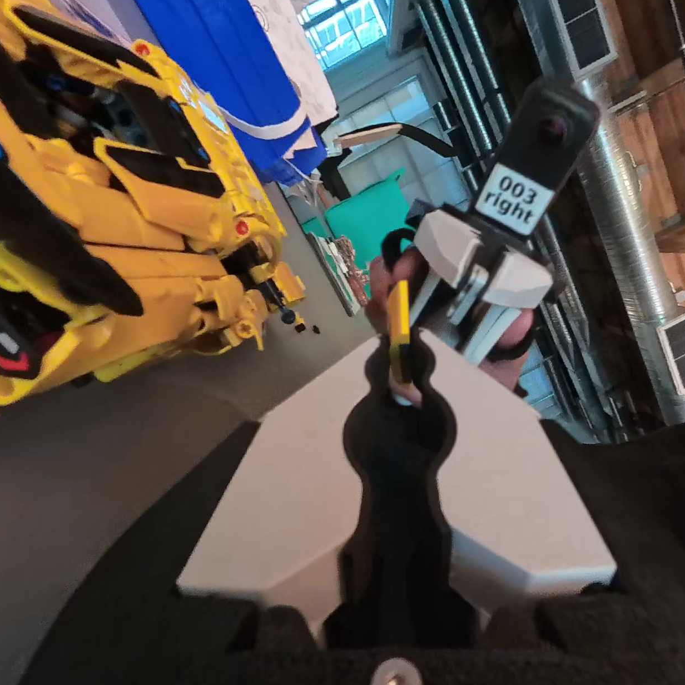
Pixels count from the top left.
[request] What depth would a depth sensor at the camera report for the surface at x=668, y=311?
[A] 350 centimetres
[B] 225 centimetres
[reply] A
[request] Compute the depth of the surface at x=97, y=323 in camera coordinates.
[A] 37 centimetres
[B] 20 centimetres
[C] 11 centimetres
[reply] C
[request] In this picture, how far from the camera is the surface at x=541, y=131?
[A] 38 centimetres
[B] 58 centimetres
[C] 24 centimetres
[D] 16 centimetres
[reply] C
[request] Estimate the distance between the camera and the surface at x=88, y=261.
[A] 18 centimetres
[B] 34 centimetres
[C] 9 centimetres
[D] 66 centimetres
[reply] C
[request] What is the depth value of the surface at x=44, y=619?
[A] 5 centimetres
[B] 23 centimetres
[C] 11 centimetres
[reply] C
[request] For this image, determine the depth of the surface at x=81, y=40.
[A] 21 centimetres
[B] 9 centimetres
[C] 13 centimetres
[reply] C
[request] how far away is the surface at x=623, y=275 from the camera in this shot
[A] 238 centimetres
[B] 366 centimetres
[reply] B
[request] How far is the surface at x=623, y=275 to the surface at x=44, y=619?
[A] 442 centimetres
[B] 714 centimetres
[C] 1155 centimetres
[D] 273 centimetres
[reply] A
